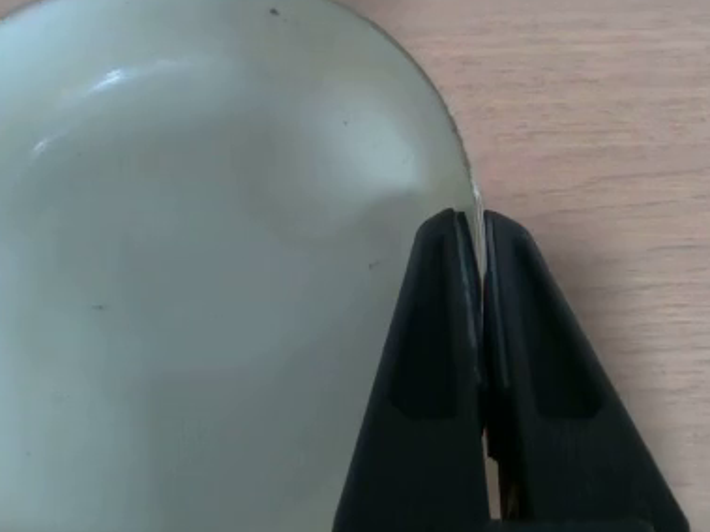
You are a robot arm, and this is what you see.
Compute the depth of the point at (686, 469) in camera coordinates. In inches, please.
4.8 in or so.
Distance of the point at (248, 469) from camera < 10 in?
yes
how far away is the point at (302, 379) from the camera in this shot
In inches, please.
5.5 in or so.
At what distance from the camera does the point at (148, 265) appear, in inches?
Maybe 6.1 in.
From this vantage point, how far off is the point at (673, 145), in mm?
Looks like 134 mm.
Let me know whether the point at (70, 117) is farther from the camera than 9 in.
no
